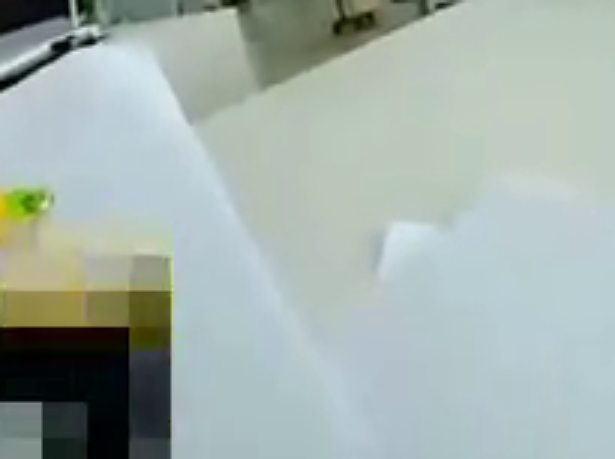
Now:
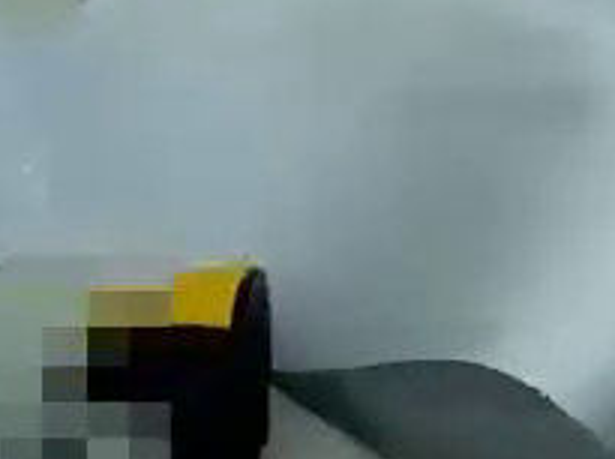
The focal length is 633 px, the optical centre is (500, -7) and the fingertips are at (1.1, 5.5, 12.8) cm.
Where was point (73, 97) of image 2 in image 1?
[380, 381]
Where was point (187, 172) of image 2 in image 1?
out of view
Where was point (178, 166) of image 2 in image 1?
[488, 457]
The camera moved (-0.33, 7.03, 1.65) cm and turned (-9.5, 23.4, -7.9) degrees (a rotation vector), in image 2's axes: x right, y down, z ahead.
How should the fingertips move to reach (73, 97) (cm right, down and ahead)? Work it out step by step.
Match in image 1: (380, 381)
Lens distortion: too large to triangulate
Estimated depth ≈ 18.4 cm
Right of the camera ≈ -15.0 cm
Down from the camera ≈ 3.7 cm
From the fingertips = (right, down, depth) − fingertips = (-15.0, 3.7, 18.4) − (1.1, 5.5, 12.8) = (-16.1, -1.8, 5.6) cm
Is that point where the fingertips would close? no
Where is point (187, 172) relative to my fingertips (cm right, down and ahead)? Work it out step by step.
Match in image 1: out of view, so can't triangulate
Estimated depth ≈ 15.3 cm
Right of the camera ≈ -8.6 cm
Down from the camera ≈ 4.9 cm
From the fingertips = (right, down, depth) − fingertips = (-8.6, 4.9, 15.3) − (1.1, 5.5, 12.8) = (-9.7, -0.6, 2.5) cm
Is that point where the fingertips would close? no
